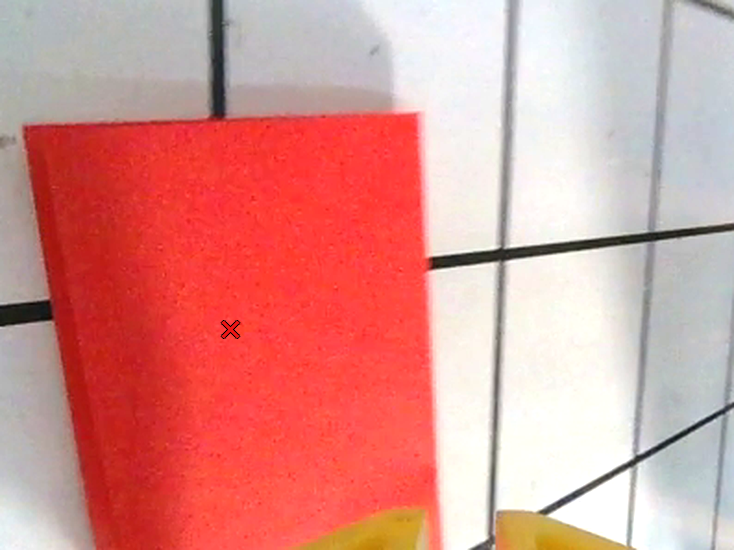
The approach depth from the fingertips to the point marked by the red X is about 6.5cm.
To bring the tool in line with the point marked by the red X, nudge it left.
